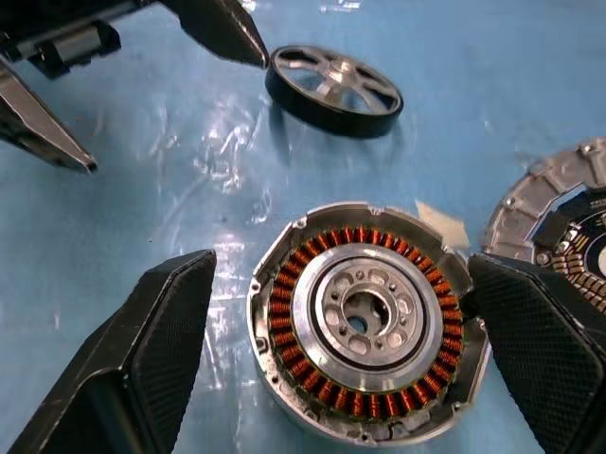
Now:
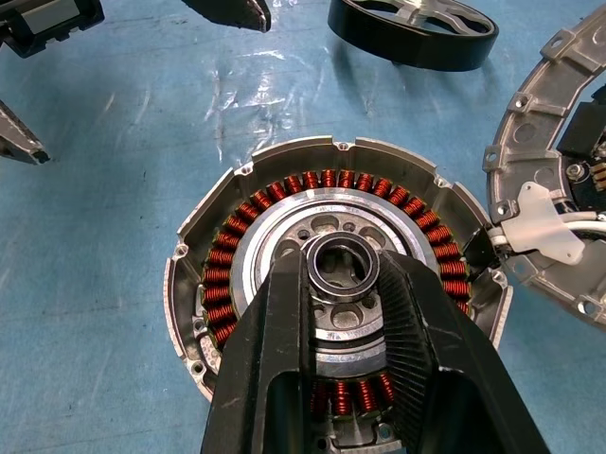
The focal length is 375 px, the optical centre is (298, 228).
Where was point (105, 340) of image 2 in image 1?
hidden
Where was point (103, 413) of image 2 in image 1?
hidden
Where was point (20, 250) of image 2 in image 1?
[65, 273]
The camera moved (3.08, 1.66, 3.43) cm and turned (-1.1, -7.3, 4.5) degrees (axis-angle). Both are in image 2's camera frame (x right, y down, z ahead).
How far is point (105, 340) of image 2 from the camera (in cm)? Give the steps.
Same point in image 1: hidden, so can't triangulate
Depth by eye ≈ 13.5 cm
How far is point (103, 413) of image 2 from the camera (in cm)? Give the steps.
Same point in image 1: hidden, so can't triangulate
Depth by eye ≈ 12.2 cm
